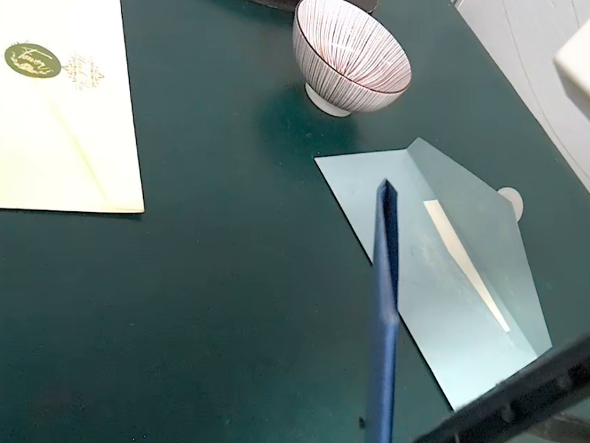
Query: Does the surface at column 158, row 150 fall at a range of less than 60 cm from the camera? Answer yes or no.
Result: Yes.
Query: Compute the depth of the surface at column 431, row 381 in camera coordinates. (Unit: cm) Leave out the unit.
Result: 31.2
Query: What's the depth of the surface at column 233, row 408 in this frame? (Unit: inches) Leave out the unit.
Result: 10.2
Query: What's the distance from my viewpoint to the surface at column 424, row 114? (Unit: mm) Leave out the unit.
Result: 512
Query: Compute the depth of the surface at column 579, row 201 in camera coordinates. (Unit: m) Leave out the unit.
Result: 0.540
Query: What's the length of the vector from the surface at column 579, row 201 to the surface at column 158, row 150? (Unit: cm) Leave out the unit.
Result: 48.3
